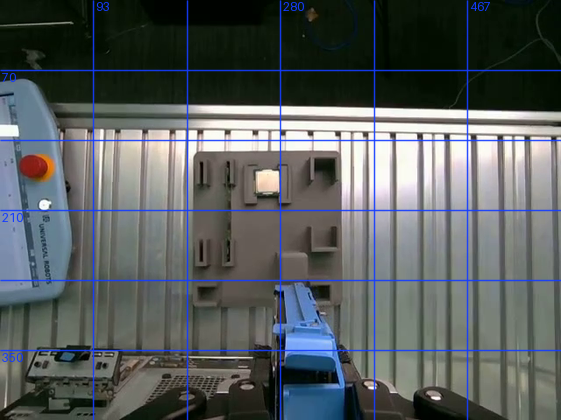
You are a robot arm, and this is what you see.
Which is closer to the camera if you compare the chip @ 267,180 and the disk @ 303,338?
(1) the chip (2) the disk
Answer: 2
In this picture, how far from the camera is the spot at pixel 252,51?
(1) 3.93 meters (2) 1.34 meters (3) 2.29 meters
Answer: 2
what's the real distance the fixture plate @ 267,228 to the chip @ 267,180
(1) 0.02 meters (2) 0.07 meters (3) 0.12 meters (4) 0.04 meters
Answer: 2
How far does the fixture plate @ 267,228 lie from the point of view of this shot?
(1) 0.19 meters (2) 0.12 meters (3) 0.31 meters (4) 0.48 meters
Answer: 4
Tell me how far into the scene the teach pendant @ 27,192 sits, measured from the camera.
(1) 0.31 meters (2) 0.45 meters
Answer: 2
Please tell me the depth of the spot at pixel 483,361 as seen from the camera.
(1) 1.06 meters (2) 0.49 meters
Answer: 2
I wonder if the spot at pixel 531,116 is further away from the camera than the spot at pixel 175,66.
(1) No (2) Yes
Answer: 1
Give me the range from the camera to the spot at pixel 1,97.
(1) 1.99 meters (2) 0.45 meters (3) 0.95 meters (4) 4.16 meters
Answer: 2
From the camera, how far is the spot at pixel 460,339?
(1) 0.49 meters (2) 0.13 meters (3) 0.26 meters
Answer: 1
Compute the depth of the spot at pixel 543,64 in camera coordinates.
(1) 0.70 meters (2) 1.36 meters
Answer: 2
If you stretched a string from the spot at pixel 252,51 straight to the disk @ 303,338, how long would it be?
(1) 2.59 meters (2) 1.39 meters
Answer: 2
